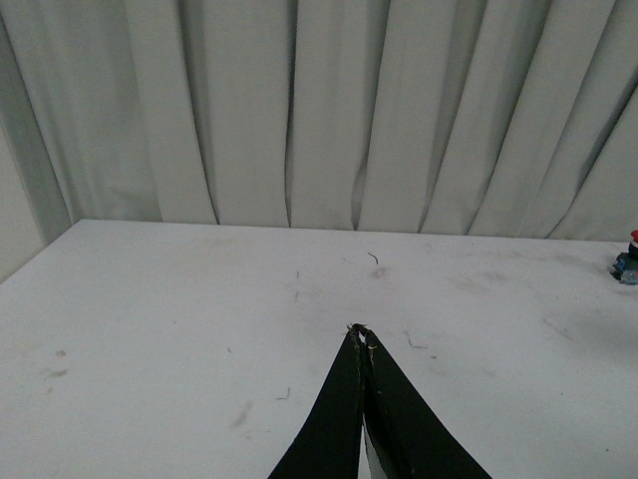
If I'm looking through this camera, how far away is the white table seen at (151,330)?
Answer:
0.467 metres
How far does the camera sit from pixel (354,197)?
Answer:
0.653 metres
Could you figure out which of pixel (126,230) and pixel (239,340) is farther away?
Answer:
pixel (126,230)
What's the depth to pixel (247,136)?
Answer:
0.584 metres
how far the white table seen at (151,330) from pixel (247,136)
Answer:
0.301 metres
